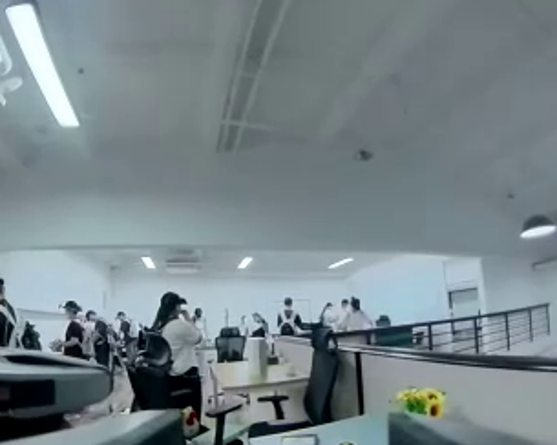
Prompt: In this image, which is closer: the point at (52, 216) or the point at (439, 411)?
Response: The point at (439, 411).

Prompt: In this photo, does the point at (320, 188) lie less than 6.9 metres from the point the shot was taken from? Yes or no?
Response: Yes.

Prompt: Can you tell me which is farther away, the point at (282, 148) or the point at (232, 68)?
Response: The point at (282, 148).

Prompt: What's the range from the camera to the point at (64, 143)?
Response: Approximately 2.87 metres.

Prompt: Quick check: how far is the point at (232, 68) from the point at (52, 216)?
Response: Approximately 2.54 metres.

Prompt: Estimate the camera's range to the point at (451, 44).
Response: Approximately 2.27 metres.

